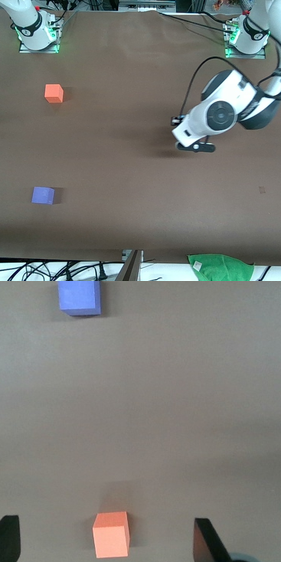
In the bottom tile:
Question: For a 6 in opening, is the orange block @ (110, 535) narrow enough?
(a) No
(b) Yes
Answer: (b) Yes

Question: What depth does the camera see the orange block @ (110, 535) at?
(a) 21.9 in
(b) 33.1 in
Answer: (a) 21.9 in

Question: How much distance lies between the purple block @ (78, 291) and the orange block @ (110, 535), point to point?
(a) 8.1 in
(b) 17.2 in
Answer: (b) 17.2 in

